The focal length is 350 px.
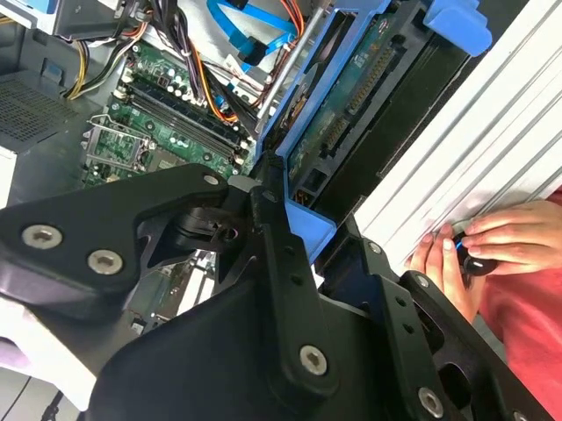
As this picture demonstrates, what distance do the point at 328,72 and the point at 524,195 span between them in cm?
44.5

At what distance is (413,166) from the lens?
444mm

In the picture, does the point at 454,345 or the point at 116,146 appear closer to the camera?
the point at 454,345

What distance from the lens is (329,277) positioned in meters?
0.131

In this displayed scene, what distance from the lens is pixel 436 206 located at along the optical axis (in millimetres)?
472

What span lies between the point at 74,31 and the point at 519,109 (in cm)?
45.7

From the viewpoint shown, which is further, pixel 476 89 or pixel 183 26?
pixel 476 89

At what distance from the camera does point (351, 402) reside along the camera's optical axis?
0.066m

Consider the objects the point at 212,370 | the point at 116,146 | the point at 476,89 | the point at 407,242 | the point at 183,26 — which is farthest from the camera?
the point at 407,242

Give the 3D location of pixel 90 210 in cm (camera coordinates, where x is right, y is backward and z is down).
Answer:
(-4.1, -7.5, 0.0)

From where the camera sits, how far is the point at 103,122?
1.331 feet

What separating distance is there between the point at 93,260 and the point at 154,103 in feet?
1.194

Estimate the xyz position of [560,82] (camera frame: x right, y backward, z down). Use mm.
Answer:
(316, -387, -143)

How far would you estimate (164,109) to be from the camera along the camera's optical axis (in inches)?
15.45

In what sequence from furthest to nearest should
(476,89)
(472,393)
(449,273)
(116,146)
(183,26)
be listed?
(449,273) > (116,146) > (476,89) > (183,26) > (472,393)

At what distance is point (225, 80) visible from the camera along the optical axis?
1.129 ft

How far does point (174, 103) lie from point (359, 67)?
1.020 ft

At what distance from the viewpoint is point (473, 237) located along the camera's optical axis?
17.69 inches

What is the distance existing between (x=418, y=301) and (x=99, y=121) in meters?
0.408

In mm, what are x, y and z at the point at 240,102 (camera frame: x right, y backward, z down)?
(-38, -342, -105)

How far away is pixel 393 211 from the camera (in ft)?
1.571

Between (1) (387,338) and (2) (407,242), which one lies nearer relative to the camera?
(1) (387,338)
